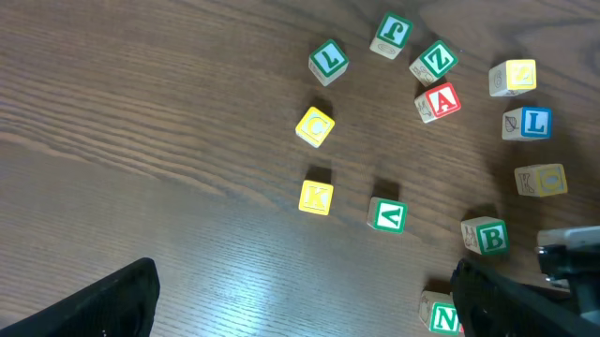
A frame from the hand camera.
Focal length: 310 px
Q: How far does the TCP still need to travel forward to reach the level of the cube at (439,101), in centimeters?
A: Looks like 23.4cm.
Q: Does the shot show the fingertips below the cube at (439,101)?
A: Yes.
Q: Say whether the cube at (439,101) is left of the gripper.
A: no
